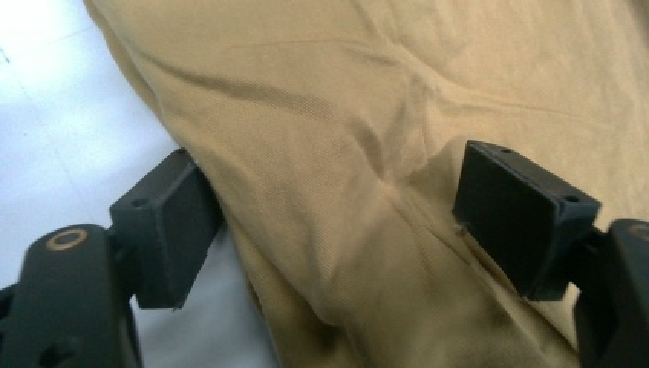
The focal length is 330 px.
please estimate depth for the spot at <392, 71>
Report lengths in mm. 102 mm
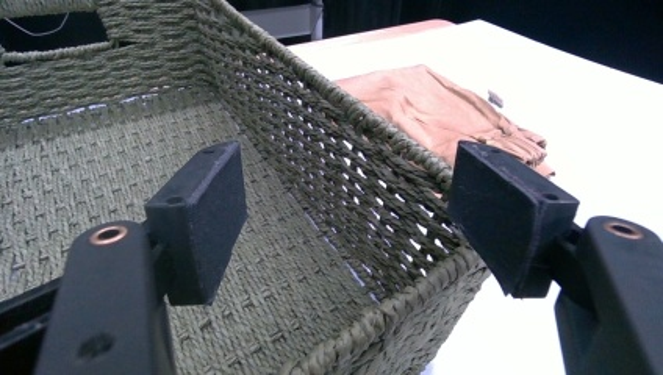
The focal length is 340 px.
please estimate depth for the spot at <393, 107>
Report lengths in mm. 322 mm
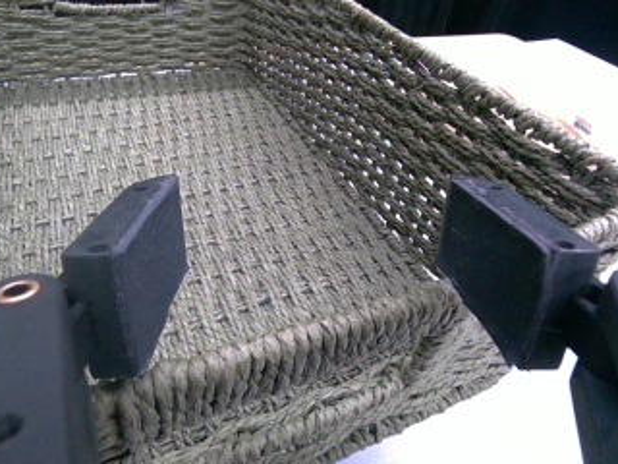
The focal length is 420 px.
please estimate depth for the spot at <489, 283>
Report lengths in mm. 91 mm
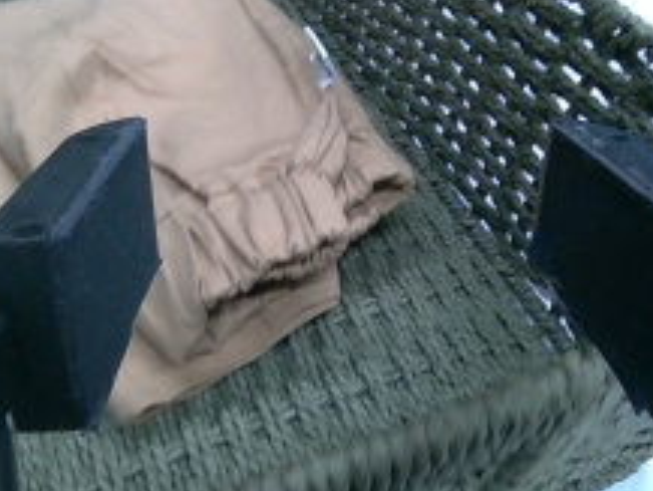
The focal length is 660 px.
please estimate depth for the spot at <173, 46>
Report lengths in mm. 295 mm
